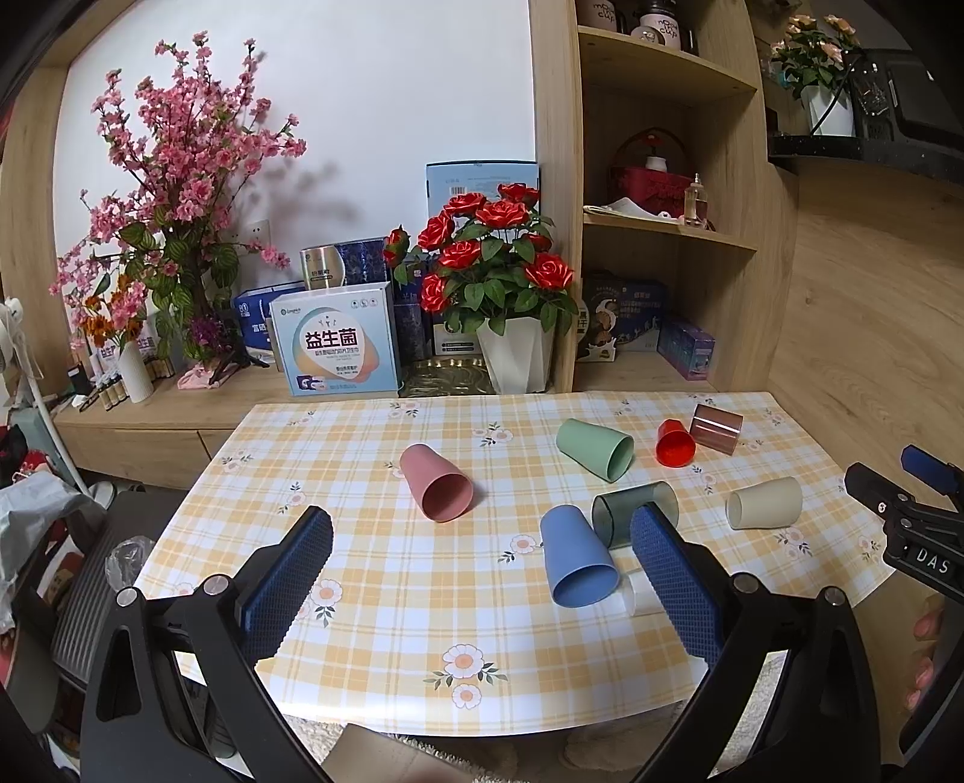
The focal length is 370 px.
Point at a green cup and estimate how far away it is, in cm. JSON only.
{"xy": [595, 449], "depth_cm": 49.7}
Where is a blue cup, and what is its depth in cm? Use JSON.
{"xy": [577, 565], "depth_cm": 31.4}
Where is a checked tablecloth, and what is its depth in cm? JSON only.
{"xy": [374, 579], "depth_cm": 37.6}
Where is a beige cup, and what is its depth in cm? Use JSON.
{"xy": [764, 503], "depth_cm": 36.8}
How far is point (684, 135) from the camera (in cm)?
71.0
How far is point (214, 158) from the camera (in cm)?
54.2
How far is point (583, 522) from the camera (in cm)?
37.8
